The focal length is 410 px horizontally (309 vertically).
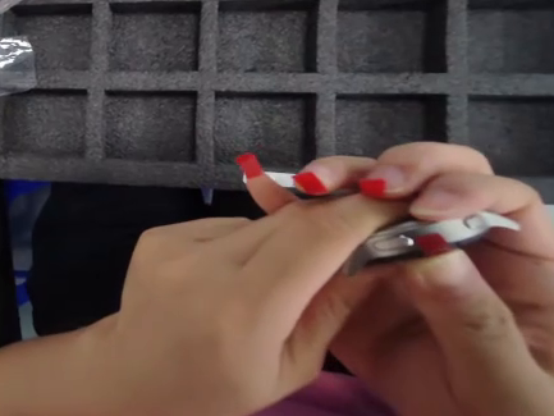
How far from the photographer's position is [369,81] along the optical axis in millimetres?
251

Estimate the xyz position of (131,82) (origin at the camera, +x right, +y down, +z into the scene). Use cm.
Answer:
(-8.0, -9.5, 21.9)

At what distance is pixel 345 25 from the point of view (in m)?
0.258

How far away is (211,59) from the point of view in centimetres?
22.7

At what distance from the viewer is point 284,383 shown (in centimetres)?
14.5

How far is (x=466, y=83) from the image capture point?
26.2 centimetres

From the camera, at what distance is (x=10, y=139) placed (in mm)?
228

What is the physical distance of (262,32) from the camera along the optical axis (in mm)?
247

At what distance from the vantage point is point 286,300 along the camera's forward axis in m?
0.124

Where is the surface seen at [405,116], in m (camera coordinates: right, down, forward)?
(0.073, -0.074, 0.279)

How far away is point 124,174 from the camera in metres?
0.235
